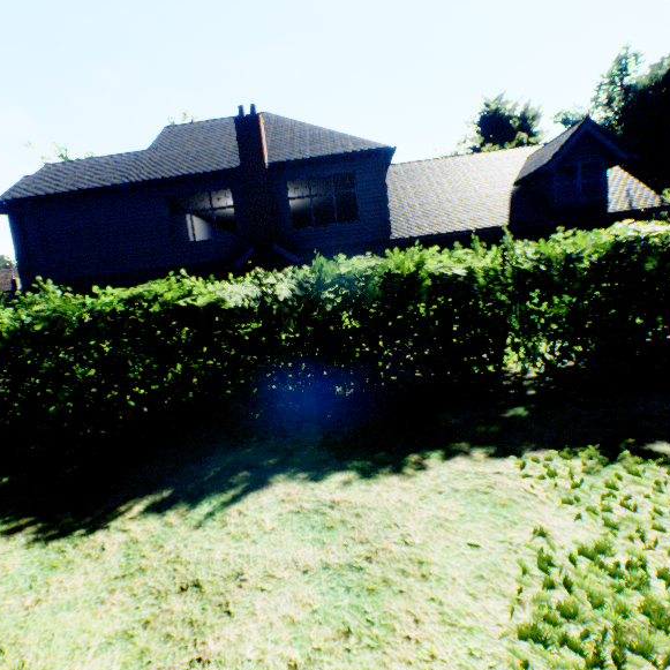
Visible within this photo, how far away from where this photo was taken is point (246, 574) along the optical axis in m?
2.79

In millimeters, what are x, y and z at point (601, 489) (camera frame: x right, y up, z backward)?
(2320, -1344, -3337)

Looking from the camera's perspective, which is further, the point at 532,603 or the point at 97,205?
the point at 97,205

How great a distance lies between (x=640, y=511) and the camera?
3.09 meters

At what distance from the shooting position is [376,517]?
3147mm

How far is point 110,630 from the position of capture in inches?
102

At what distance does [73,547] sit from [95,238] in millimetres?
15062

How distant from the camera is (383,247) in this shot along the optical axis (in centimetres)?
1493

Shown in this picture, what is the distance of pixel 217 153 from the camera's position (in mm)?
15649

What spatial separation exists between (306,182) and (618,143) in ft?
40.0

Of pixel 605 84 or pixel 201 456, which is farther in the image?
pixel 605 84

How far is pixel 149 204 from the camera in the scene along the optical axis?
14.9 meters

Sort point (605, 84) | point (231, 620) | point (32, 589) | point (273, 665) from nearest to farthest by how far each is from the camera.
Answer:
point (273, 665) → point (231, 620) → point (32, 589) → point (605, 84)

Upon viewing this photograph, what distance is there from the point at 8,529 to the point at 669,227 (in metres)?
8.73

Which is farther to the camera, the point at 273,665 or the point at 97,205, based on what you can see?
the point at 97,205

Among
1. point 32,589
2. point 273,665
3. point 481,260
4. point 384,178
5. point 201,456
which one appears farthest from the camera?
point 384,178

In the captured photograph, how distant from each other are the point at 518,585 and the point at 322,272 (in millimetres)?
4074

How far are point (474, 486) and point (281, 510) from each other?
70.2 inches

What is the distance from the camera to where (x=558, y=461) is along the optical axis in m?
3.78

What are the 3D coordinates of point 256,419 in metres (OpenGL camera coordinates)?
(-1.21, -1.28, -5.64)

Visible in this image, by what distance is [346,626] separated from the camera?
2.21 meters

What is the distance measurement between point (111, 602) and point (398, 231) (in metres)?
14.3

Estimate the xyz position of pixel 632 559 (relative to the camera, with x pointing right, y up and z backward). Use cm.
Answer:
(192, -145, -248)
